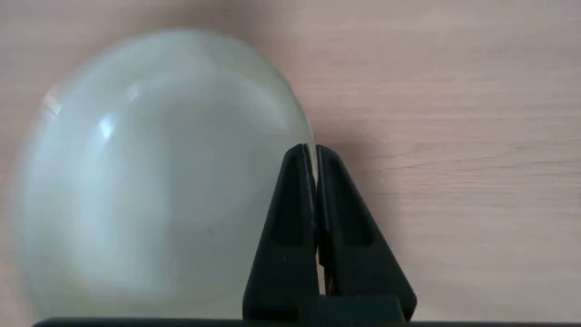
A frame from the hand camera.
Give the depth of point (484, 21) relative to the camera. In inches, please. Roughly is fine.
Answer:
Around 6 inches
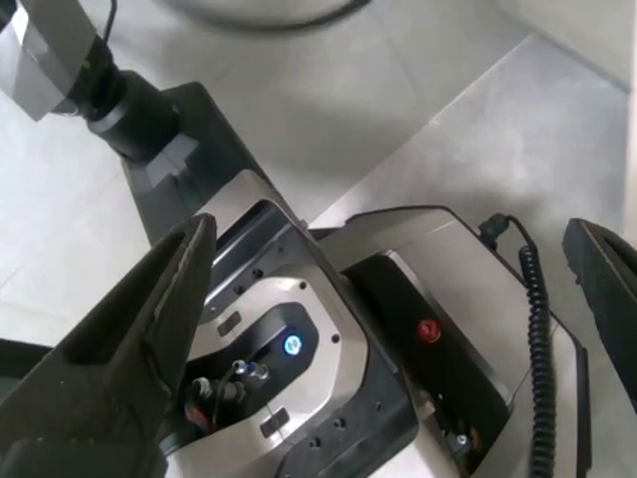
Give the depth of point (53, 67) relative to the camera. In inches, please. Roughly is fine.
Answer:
Around 14 inches
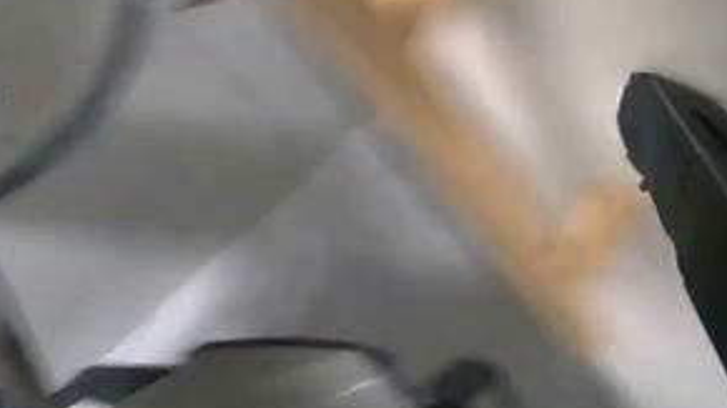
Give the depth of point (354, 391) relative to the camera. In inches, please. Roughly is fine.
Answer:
Around 23 inches
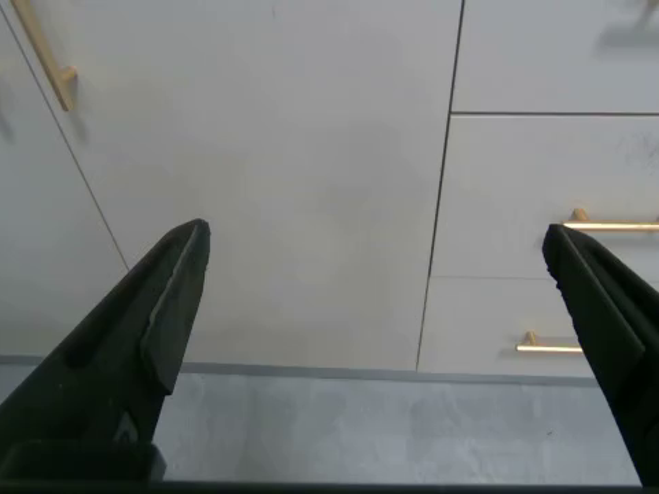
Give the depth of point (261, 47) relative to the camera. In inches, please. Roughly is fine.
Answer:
Around 16 inches
